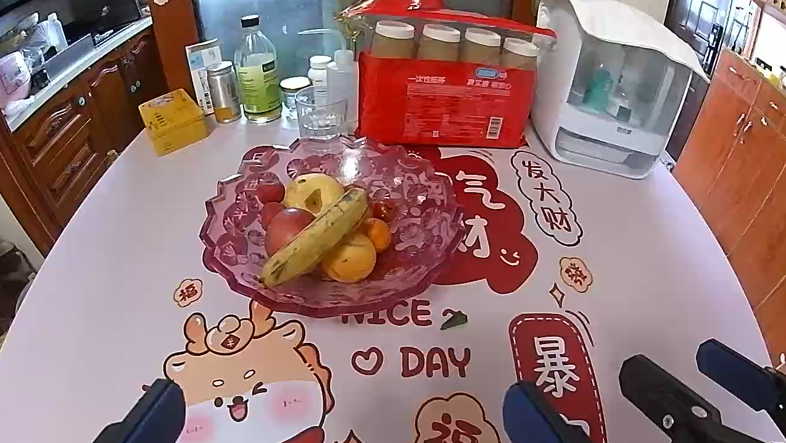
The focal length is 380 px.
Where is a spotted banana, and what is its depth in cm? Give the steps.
Position in the image: (321, 244)
Endpoints: (267, 286), (367, 194)
Span in the image = √((367 − 267)² + (286 − 194)²) = 136 px
Physical span ≈ 13.4 cm
Distance = focal length × physical span / span in the image = 380 × 13.4 / 136 = 37.4 cm
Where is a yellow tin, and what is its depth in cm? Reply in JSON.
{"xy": [173, 120], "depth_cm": 58.7}
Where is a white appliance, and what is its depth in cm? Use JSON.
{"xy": [614, 86], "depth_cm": 44.7}
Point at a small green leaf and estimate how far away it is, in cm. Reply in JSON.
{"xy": [453, 320], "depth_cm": 38.0}
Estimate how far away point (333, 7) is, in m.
0.581
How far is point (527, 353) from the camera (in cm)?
35.3
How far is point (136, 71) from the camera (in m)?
1.554
